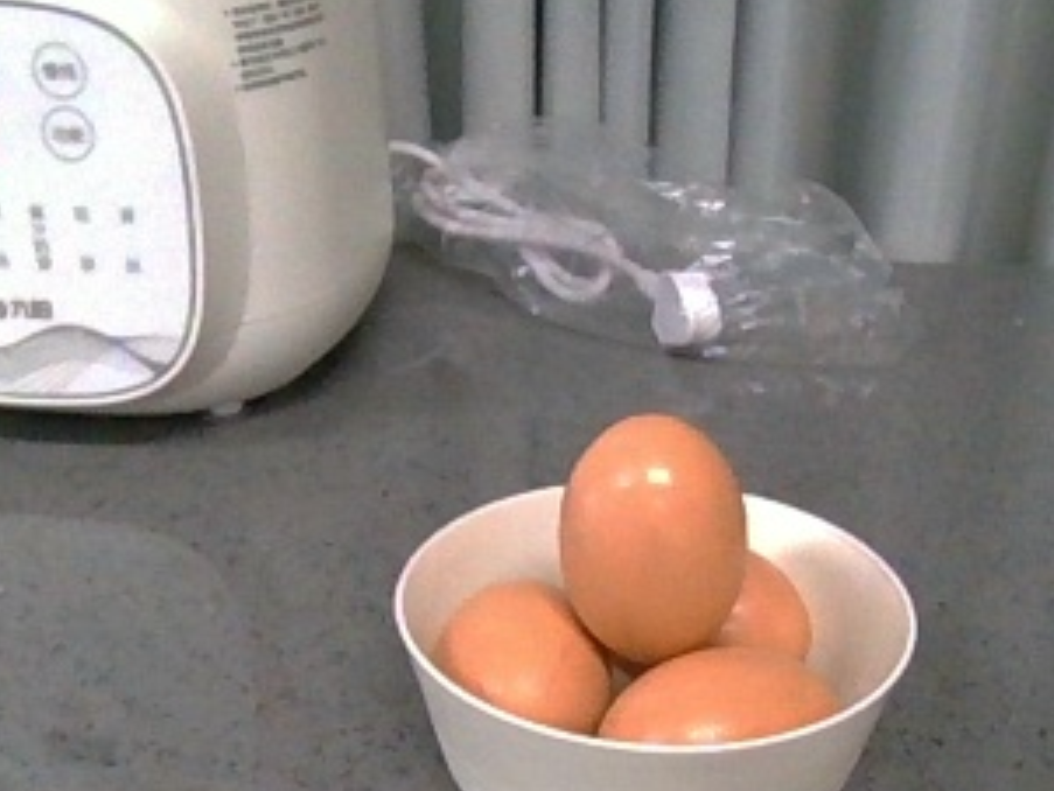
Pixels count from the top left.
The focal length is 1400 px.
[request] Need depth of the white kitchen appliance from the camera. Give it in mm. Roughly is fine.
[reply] 425
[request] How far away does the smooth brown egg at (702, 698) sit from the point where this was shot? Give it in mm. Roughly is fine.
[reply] 295
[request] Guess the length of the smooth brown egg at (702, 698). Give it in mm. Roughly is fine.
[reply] 47
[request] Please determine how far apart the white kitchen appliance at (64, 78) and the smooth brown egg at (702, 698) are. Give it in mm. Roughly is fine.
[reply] 285
